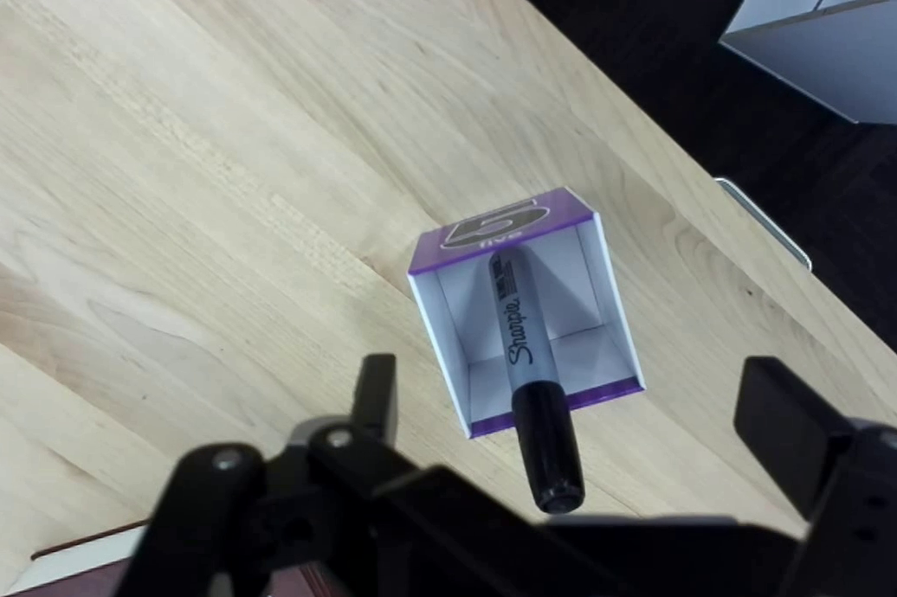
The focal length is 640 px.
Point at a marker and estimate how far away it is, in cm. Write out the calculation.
Position in the image: (540, 409)
Endpoints: (510, 386), (557, 376)
Apparent size = √((557 − 510)² + (386 − 376)²) = 48 px
Real size ≈ 2.0 cm
Distance = focal length × real size ÷ apparent size = 640 × 2.0 ÷ 48 = 26.7 cm
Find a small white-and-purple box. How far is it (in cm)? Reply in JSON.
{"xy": [548, 223], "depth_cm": 25.8}
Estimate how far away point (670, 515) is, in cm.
38.6
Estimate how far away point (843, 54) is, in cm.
87.3
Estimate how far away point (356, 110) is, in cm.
31.5
